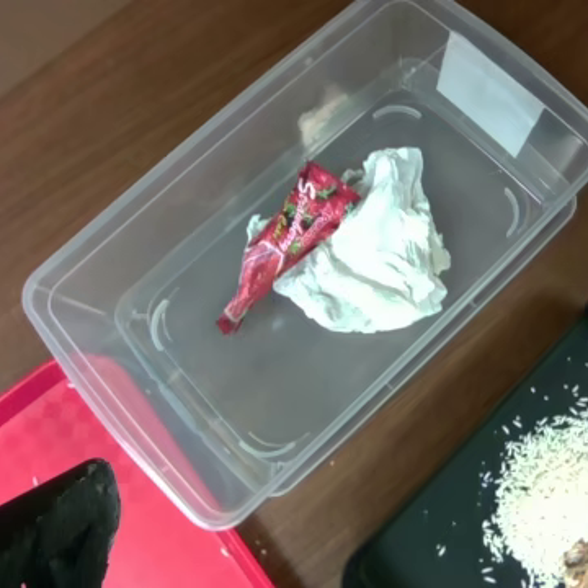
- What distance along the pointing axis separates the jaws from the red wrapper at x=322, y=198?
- 30.1 cm
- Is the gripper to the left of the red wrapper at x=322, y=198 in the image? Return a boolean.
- false
